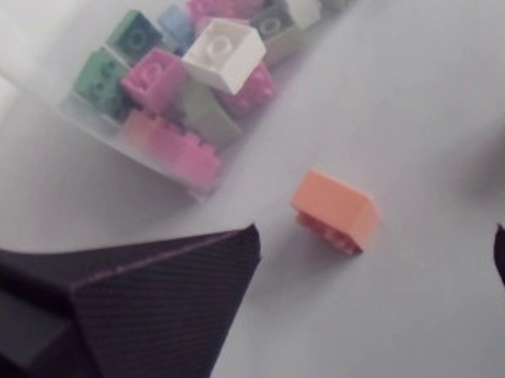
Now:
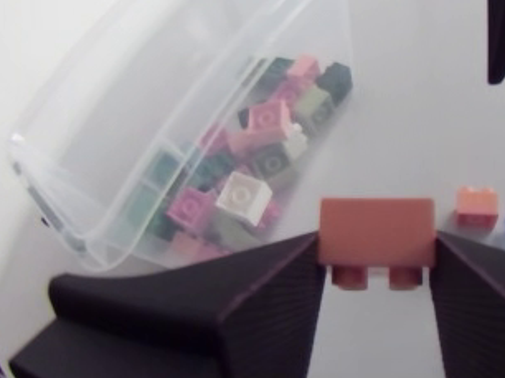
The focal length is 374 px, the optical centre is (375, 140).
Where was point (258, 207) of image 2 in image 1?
[240, 65]
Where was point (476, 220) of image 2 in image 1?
out of view
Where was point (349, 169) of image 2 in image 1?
[378, 43]
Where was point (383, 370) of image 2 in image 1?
[405, 340]
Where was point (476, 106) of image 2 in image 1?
out of view
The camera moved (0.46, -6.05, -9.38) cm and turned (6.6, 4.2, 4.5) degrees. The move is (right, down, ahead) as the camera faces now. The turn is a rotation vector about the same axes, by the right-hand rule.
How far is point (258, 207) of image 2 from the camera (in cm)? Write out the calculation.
In image 1: (240, 65)
Lens distortion: too large to triangulate
Depth by eye ≈ 27.3 cm
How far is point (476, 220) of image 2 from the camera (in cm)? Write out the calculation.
In image 1: out of view, so can't triangulate
Depth by eye ≈ 27.3 cm
